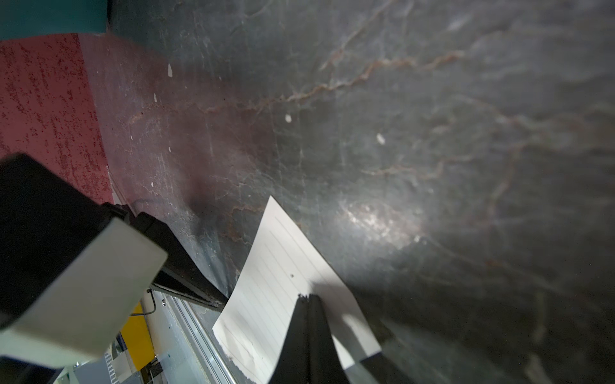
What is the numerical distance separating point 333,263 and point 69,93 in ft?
2.36

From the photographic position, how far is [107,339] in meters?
0.10

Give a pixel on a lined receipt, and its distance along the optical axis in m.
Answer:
(275,259), 0.111 m

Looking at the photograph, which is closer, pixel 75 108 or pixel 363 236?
pixel 363 236

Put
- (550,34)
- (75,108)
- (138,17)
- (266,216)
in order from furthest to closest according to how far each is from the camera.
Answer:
(75,108), (138,17), (266,216), (550,34)

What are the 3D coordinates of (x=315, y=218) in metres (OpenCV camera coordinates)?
(0.005, 0.011, 0.087)

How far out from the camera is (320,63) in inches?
2.78

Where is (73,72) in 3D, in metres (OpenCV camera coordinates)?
(-0.519, -0.242, 0.485)

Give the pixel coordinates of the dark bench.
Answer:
(433, 132)

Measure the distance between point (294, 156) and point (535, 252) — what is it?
2.83 inches

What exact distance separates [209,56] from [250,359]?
0.604ft

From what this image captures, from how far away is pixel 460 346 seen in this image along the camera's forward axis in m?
0.06

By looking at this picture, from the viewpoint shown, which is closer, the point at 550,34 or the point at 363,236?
the point at 550,34

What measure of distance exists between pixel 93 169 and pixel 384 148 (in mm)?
764

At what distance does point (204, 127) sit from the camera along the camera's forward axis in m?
0.14

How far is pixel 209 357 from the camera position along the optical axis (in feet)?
0.82

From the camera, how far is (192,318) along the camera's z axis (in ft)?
0.87

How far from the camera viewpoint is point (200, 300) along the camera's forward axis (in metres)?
0.17

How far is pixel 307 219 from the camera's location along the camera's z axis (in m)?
0.09
